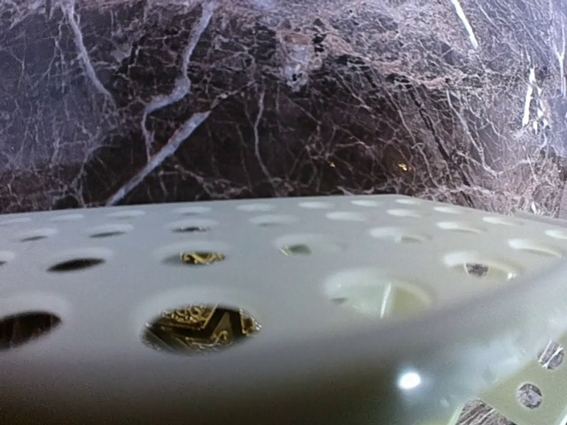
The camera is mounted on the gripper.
I'd like the distance from the camera to the spot at (449, 148). Answer: approximately 10.8 cm
I'd like the distance from the camera to the spot at (173, 127). Answer: approximately 8.0 cm
I'd like the distance from the camera to the spot at (102, 55). Answer: approximately 6.9 cm
I'd like the distance from the camera to the spot at (438, 97). Answer: approximately 10.2 cm
I'd like the distance from the camera to the spot at (59, 17). Answer: approximately 6.1 cm
